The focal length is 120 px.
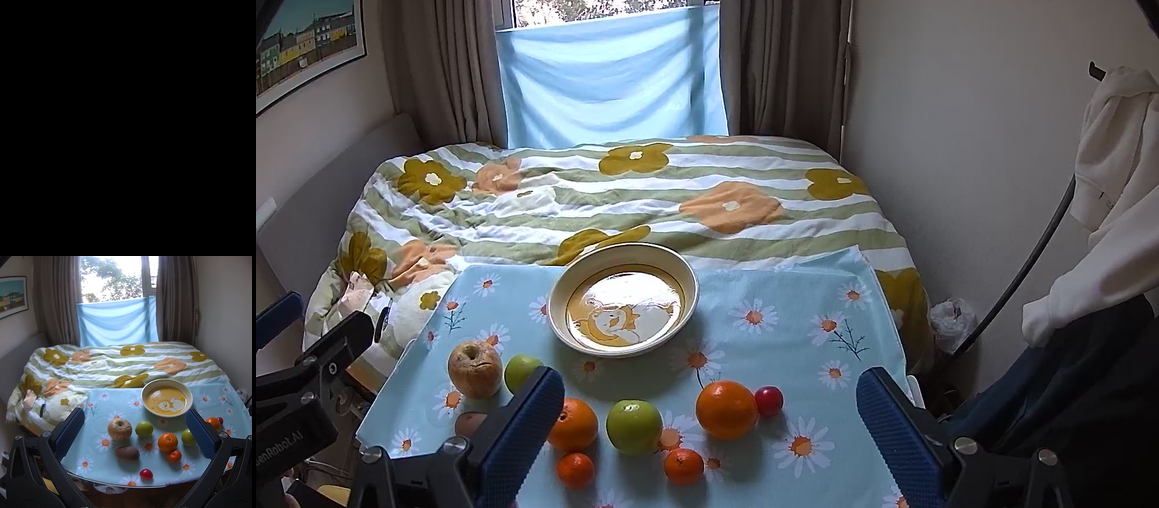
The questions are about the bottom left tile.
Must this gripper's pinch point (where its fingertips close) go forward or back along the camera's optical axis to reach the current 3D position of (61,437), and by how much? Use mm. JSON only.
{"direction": "back", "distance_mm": 60}

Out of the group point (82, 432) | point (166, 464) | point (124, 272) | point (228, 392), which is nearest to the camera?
point (166, 464)

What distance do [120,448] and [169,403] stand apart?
24.8 cm

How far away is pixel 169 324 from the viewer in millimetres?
1372

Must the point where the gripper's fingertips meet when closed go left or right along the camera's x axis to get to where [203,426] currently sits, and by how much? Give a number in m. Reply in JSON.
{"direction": "right", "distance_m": 0.050}

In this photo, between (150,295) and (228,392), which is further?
(150,295)

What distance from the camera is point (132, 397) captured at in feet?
1.580

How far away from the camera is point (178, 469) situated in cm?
23.6

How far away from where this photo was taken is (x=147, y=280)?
45.02 inches

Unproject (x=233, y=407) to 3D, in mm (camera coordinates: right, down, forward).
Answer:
(443, 120, 337)

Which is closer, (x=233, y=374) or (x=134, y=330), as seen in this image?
(x=233, y=374)

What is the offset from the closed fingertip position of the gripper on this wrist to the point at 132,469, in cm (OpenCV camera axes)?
(0.2, 21.3, 12.8)

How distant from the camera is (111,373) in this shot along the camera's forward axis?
0.975 meters

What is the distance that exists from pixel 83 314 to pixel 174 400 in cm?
159.3

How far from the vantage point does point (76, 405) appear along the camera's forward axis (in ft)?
2.376

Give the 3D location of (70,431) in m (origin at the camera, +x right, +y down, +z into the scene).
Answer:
(-0.047, 0.041, 0.086)

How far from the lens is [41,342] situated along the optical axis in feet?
3.976

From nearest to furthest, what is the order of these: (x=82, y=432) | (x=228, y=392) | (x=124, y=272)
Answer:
(x=82, y=432) → (x=228, y=392) → (x=124, y=272)

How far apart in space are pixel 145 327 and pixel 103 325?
1.973ft

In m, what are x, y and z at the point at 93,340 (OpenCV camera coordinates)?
(-0.480, -0.591, 1.631)

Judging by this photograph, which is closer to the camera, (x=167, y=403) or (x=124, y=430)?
(x=124, y=430)

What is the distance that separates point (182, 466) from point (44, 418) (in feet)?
2.658

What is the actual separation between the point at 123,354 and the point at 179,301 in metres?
0.994

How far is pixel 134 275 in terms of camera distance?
3.698 feet

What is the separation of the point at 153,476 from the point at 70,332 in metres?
1.715

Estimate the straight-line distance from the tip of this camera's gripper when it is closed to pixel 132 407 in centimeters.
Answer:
32.0

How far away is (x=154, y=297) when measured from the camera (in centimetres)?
126.0
